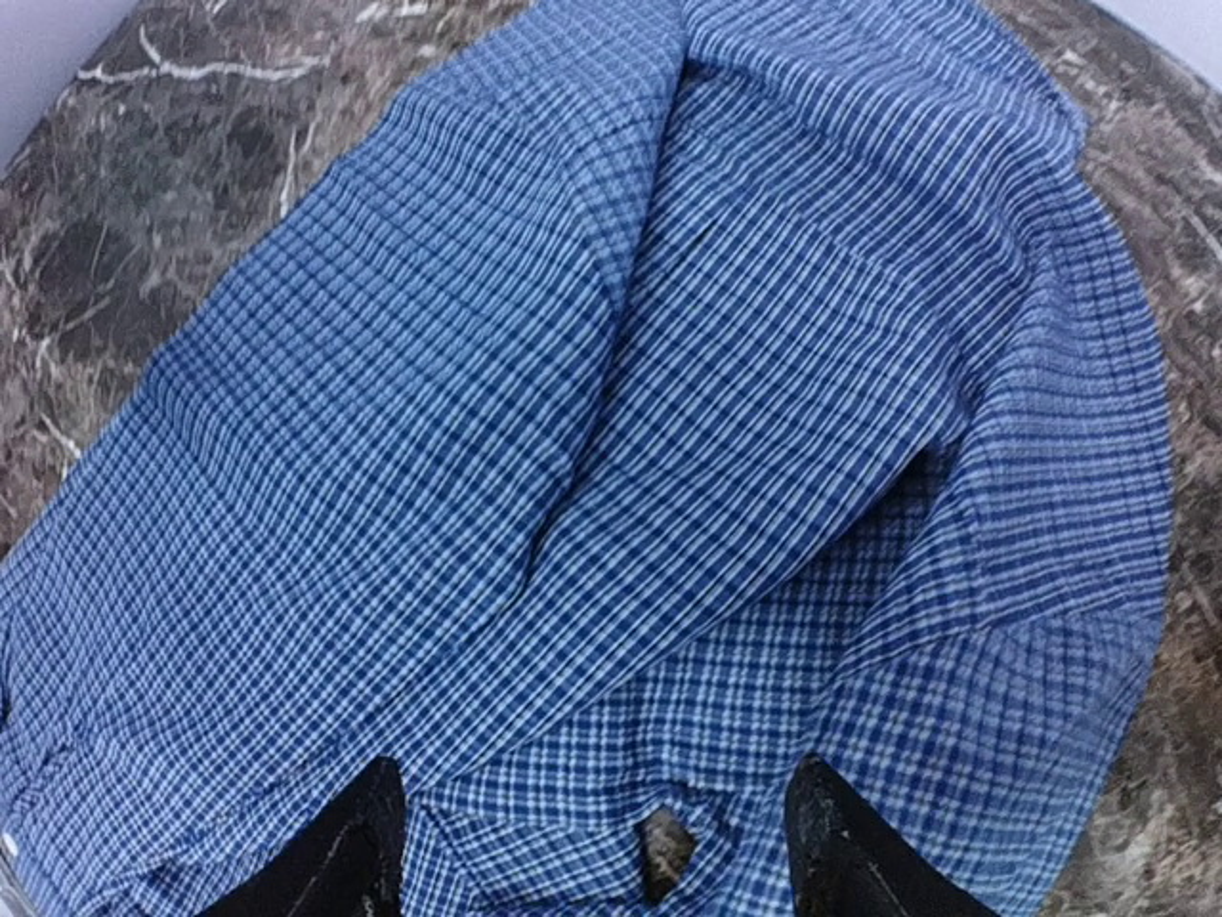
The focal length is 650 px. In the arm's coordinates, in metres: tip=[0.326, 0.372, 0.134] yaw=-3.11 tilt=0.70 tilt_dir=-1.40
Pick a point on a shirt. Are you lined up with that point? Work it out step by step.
Shirt: at (676, 421)
Where the gripper would land if lowered vertically: (637, 707)
Gap right in the image ≈ 0.014 m
Gap up in the image ≈ 0.091 m
Image right, in the arm's axes = (cos(yaw), sin(yaw)) = (cos(-3.11), sin(-3.11)) = (-1.000, -0.032)
Image up, in the arm's axes = (-sin(yaw), cos(yaw)) = (0.032, -1.000)
Move = gap right × image right + gap up × image up = 0.014 × (-1.000, -0.032) + 0.091 × (0.032, -1.000) = (-0.011, -0.091) m
New position = tip + move = (0.326, 0.372) + (-0.011, -0.091) = (0.315, 0.281) m
Distance to move = √((-0.011)² + (-0.091)²) = 0.092 m
Lined up (within 0.02 m)? 0.092 ≥ 0.02, so no
